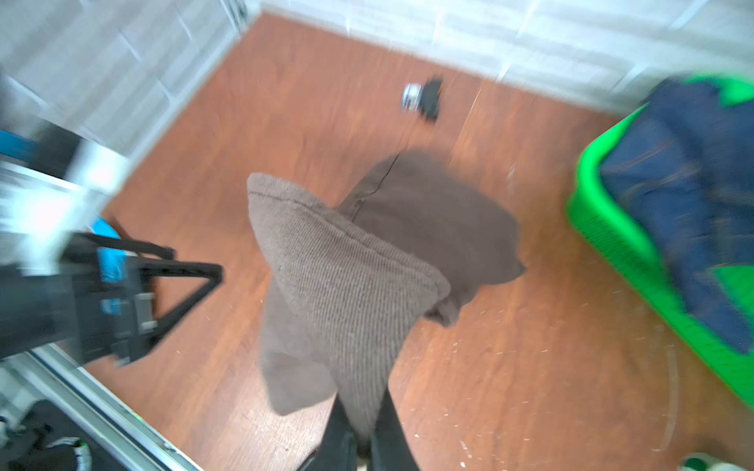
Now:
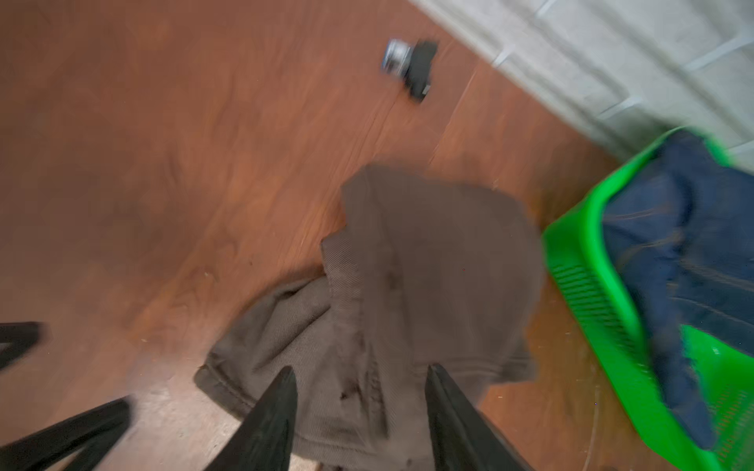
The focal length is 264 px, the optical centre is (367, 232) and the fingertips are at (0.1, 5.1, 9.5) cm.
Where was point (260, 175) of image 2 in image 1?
[324, 192]
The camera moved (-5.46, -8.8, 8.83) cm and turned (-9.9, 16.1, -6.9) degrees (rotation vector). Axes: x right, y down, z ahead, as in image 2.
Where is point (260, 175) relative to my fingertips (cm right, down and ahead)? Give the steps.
Match in image 1: (324, 192)
Lens distortion: small
Without the rotation = (324, 192) rotated by (9.9, -16.1, 6.9) degrees = (247, 127)
Disparity in y = 127 - 175 = -48 px
Pixels from centre = 127 - 232 = -105 px
Depth = (focal length * move down - pixels from centre * move ahead) / disparity = (264 * (-8.8) - (-105) * 8.83) / (-48) = (-2323.2 - (-927.15)) / (-48) = -1396.05 / (-48) = 29.1 cm
Right of the camera ~ -11.7 cm
Down from the camera ~ -5.9 cm
Offset = (right, down, depth) - fingertips = (-11.7, -5.9, 29.1) - (0.1, 5.1, 9.5) = (-11.8, -11.0, 19.6) cm
Between the fingers? no
